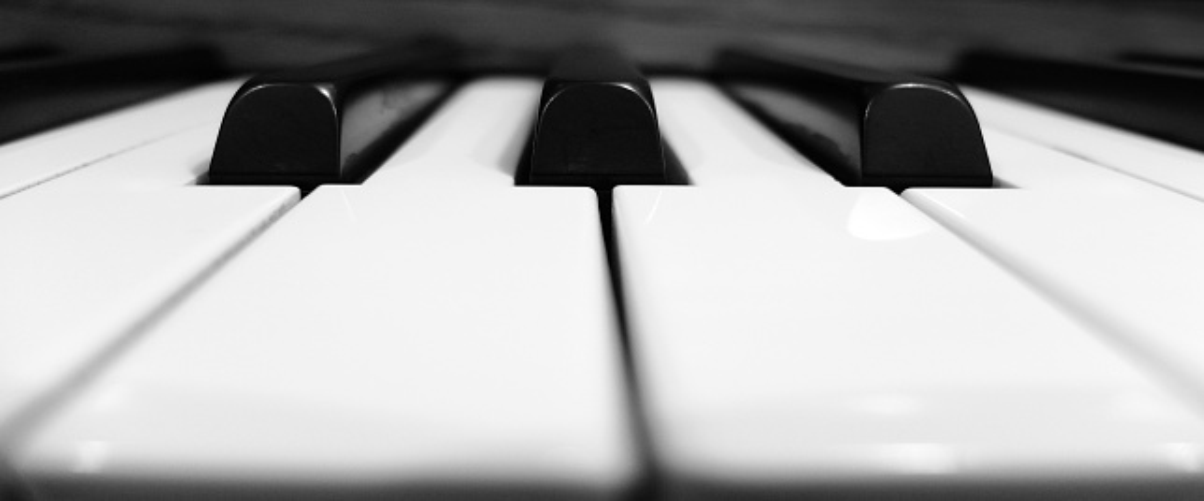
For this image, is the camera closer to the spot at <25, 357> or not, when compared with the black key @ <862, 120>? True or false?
True
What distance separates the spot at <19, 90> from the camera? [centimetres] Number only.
14.0
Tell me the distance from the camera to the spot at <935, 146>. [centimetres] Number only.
11.9
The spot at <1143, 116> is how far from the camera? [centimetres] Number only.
15.3
